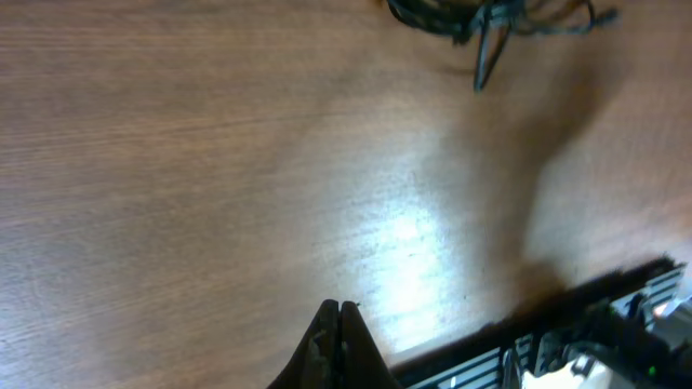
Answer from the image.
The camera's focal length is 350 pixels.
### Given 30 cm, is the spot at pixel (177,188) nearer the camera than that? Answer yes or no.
yes

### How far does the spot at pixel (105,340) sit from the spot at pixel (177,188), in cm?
It's about 11.2 cm.

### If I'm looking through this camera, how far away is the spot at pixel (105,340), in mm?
223 mm, roughly.

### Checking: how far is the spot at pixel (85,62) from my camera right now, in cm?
Approximately 17.6 cm.

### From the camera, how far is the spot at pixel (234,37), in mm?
The spot at pixel (234,37) sits about 199 mm away.

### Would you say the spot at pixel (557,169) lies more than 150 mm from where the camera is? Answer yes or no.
yes

